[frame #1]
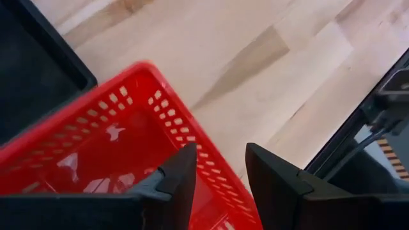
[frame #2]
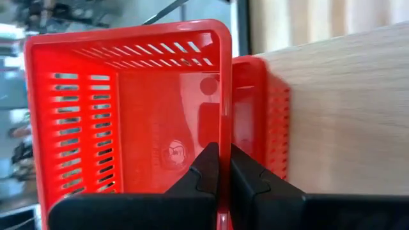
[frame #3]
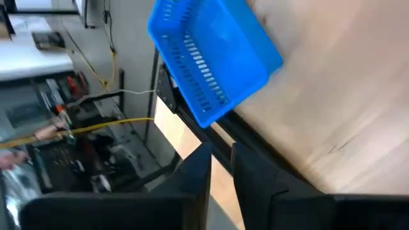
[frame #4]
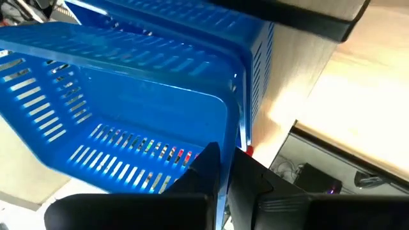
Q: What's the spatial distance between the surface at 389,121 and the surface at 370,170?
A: approximately 17.1 cm
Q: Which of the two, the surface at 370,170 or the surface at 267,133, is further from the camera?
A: the surface at 370,170
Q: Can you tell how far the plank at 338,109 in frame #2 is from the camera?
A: approximately 18.1 cm
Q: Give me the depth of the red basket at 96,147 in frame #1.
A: approximately 15.8 cm
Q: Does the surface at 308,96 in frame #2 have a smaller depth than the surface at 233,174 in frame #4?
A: no
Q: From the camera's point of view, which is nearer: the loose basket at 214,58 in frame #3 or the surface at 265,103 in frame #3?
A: the surface at 265,103 in frame #3
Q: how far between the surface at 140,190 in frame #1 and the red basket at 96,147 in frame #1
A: approximately 11.9 cm
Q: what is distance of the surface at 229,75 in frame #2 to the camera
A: approximately 8.4 cm
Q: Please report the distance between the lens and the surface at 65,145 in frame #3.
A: approximately 204.0 cm
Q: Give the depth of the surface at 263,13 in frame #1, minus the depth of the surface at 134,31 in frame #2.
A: 10.9 cm
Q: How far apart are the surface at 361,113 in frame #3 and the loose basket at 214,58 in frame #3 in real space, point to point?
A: approximately 18.2 cm
